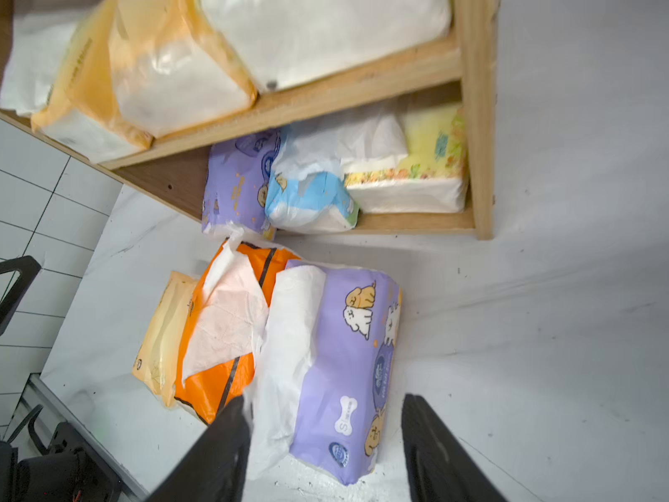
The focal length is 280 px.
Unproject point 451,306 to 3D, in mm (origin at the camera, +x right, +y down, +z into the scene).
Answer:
(97, 43, 235)

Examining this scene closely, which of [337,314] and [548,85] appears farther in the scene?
[548,85]

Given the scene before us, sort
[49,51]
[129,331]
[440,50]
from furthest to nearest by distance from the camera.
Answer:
1. [129,331]
2. [49,51]
3. [440,50]

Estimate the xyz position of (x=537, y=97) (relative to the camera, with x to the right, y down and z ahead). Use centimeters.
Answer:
(18.5, -13.0, 25.9)

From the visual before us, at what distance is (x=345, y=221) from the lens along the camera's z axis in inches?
10.37

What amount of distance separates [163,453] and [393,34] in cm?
43.5

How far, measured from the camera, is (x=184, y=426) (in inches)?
12.87

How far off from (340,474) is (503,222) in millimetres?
217

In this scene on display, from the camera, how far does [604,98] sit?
0.233 meters

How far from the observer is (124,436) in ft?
1.205

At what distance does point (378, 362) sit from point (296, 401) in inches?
2.55

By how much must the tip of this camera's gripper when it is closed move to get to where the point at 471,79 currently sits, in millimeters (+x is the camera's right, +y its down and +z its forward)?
(55, -114, 16)

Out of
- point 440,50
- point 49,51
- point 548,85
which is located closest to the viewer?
point 440,50

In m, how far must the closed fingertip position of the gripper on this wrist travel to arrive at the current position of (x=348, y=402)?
0.107

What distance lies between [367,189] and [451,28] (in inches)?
5.25

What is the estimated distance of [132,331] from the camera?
0.438 meters

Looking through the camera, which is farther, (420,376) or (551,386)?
(420,376)

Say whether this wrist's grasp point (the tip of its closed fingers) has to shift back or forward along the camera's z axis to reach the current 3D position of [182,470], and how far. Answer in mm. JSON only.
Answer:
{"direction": "back", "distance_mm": 32}

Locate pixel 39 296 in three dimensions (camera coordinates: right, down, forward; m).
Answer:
(-0.602, 0.087, 0.559)

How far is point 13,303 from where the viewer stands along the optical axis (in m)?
0.254

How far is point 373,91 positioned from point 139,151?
0.192 metres

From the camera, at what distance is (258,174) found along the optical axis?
0.979 ft

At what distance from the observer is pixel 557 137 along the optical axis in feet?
0.786

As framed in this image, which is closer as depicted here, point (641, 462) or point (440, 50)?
point (440, 50)

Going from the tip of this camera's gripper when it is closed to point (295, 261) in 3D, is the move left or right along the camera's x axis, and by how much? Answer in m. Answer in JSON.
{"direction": "left", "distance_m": 0.036}

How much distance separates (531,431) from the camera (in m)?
0.188

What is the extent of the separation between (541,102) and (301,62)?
0.799 feet
